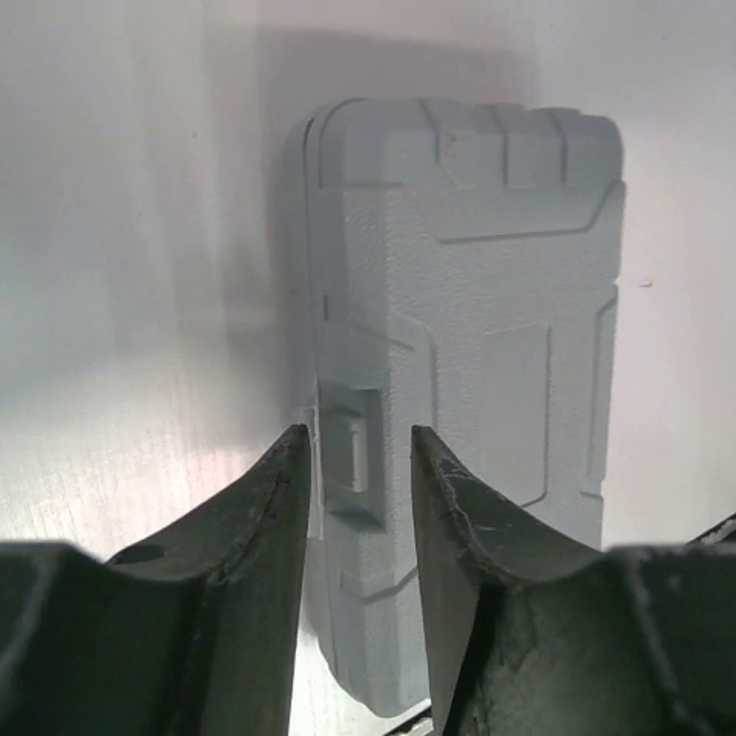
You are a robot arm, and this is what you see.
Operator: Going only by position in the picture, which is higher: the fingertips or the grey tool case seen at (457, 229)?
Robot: The grey tool case seen at (457, 229)
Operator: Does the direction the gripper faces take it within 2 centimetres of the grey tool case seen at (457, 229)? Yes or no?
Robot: No
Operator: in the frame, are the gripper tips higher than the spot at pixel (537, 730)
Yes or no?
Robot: Yes
